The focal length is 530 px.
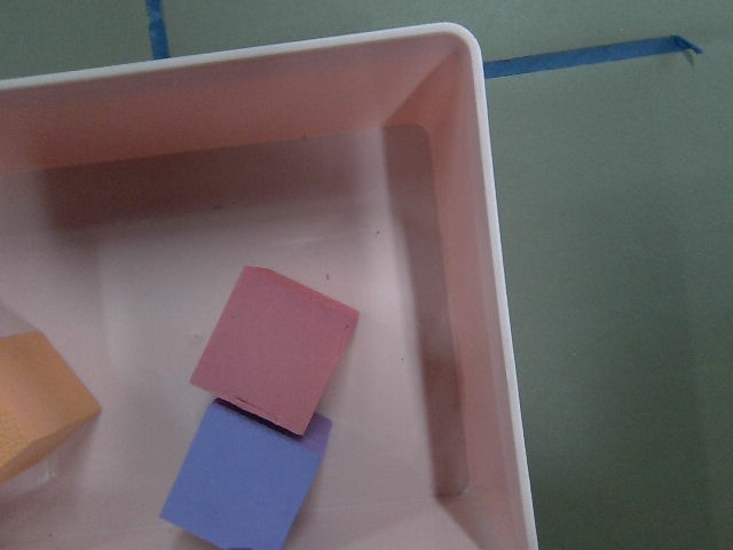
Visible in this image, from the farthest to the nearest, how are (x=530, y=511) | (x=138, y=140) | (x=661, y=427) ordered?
(x=661, y=427) > (x=138, y=140) > (x=530, y=511)

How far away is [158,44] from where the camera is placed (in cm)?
32.0

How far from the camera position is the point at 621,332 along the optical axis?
31.5 cm

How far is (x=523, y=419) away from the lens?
31.4cm

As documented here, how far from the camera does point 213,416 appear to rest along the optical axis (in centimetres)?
25.7

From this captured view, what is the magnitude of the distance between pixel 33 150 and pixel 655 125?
355mm

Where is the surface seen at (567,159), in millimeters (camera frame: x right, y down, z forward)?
(119, -68, 315)

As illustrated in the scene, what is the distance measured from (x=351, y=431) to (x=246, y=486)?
7.7 centimetres

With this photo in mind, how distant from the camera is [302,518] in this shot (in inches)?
12.30

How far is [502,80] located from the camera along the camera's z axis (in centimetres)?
31.6

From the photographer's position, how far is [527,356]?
315 millimetres

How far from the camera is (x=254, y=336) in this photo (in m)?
0.26

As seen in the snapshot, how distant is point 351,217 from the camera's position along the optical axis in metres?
0.32

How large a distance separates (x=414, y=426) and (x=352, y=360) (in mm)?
54

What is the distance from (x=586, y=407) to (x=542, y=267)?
0.286 ft

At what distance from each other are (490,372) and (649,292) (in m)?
0.14

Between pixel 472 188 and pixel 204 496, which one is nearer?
pixel 472 188

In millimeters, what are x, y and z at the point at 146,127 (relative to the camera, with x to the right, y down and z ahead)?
(-115, -75, 274)

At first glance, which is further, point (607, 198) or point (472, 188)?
point (607, 198)

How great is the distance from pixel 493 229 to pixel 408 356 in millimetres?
124

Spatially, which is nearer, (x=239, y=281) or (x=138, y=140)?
(x=239, y=281)

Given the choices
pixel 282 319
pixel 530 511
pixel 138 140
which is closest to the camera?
pixel 530 511

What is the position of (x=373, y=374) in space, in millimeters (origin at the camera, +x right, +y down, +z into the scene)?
(4, 60, 314)
